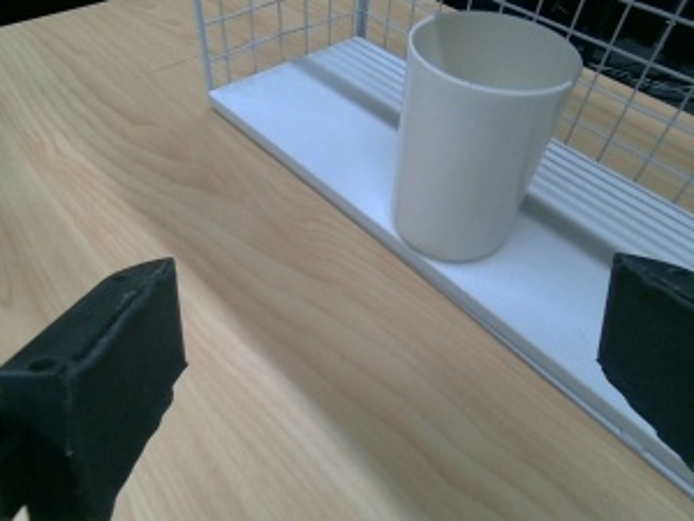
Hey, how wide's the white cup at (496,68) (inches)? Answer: ~2.5 in
